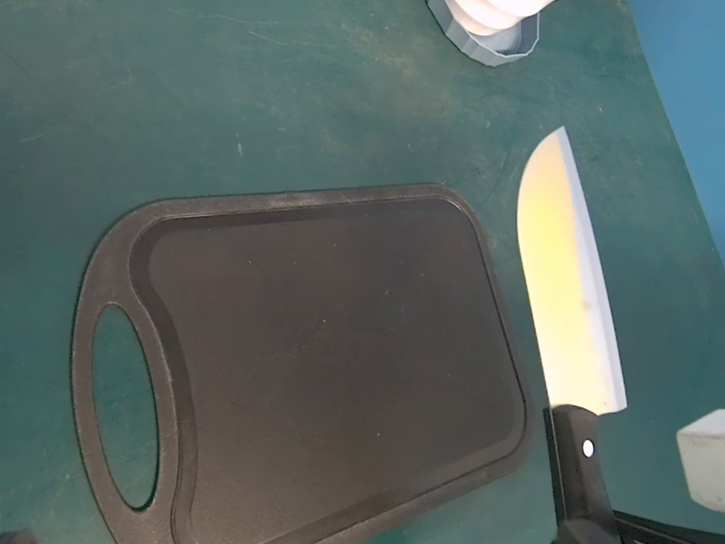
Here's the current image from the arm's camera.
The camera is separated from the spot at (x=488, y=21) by 453 mm.
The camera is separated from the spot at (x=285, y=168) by 342 mm.
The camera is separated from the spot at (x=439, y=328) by 388 mm.
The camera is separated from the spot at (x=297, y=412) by 315 mm.
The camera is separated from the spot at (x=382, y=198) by 382 mm.
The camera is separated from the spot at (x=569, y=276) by 300 mm.
